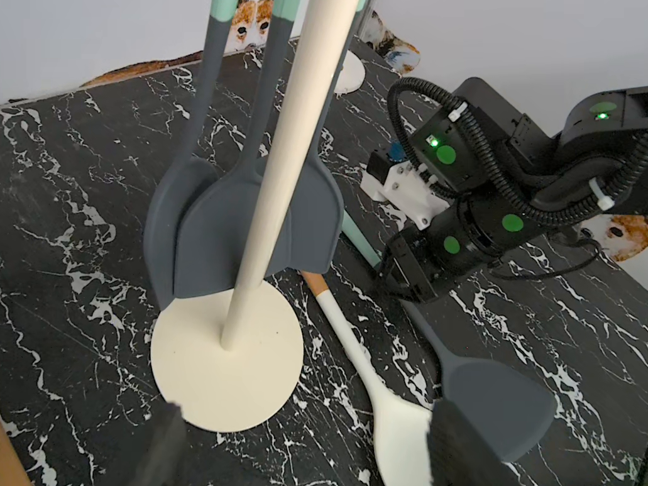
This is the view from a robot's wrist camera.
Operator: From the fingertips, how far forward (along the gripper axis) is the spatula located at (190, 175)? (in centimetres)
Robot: 18.9
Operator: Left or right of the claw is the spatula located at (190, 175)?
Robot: left
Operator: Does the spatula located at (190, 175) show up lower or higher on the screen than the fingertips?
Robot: higher
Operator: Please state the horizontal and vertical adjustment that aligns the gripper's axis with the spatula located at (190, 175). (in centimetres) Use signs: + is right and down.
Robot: -7.8, 3.2
